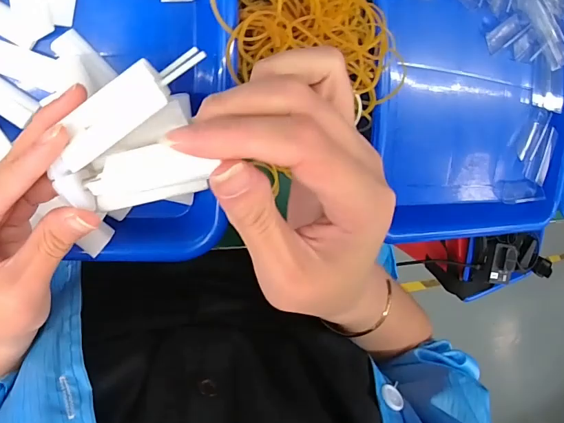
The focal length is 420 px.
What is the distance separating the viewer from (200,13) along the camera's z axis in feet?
0.740

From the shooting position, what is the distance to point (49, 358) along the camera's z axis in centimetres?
18.4

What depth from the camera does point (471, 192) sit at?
0.351 meters

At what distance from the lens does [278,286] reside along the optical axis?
0.159m

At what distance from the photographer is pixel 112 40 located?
0.708 feet

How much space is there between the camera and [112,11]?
209mm

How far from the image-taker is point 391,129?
310mm

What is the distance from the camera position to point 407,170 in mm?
328
